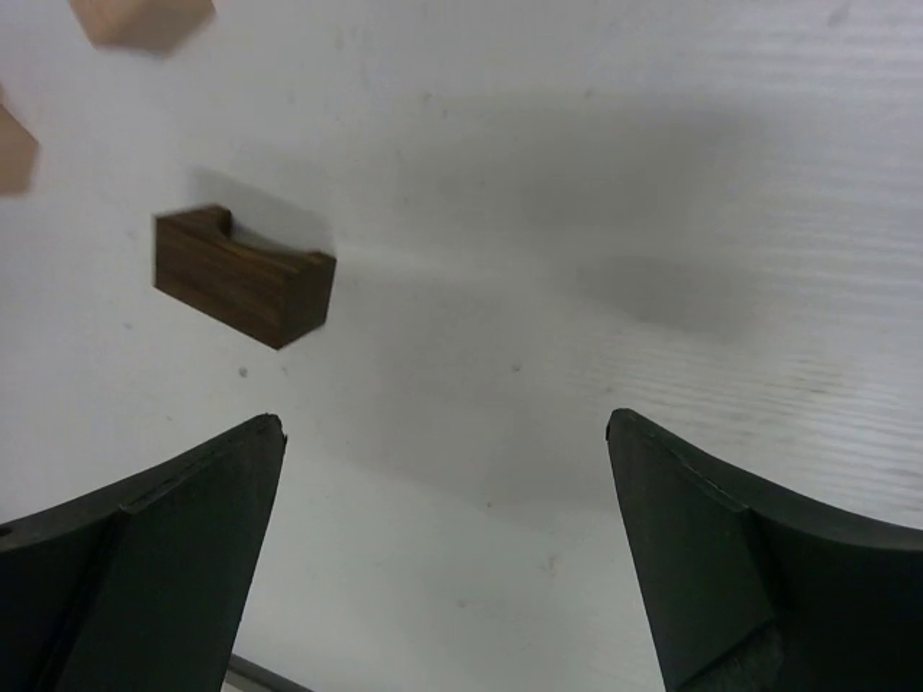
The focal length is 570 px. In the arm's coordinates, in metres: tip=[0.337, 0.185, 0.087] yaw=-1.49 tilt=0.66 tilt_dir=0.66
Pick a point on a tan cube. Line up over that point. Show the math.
Tan cube: at (142, 25)
Spot straight below the gripper: (515, 352)
Offset right in the picture ≈ -0.118 m
Offset up in the picture ≈ 0.108 m
Picture right, in the arm's axes = (cos(yaw), sin(yaw)) = (cos(-1.49), sin(-1.49)) = (0.081, -0.997)
Picture up, in the arm's axes = (-sin(yaw), cos(yaw)) = (0.997, 0.081)
Move = offset right · picture right + offset up · picture up = -0.118 · (0.081, -0.997) + 0.108 · (0.997, 0.081) = (0.098, 0.126) m
Goal = tip + move = (0.337, 0.185) + (0.098, 0.126) = (0.435, 0.311) m
Distance to move = √(0.098² + 0.126²) = 0.160 m
Lined up already (within 0.02 m)? 0.160 ≥ 0.02, so no
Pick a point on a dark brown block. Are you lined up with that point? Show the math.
Dark brown block: at (270, 294)
Spot straight below the gripper: (515, 352)
Offset right in the picture ≈ -0.076 m
Offset up in the picture ≈ 0.022 m
Picture right, in the arm's axes = (cos(yaw), sin(yaw)) = (cos(-1.49), sin(-1.49)) = (0.081, -0.997)
Picture up, in the arm's axes = (-sin(yaw), cos(yaw)) = (0.997, 0.081)
Move = offset right · picture right + offset up · picture up = -0.076 · (0.081, -0.997) + 0.022 · (0.997, 0.081) = (0.016, 0.078) m
Goal = tip + move = (0.337, 0.185) + (0.016, 0.078) = (0.353, 0.263) m
Distance to move = √(0.016² + 0.078²) = 0.080 m
Lined up (within 0.02 m)? 0.080 ≥ 0.02, so no
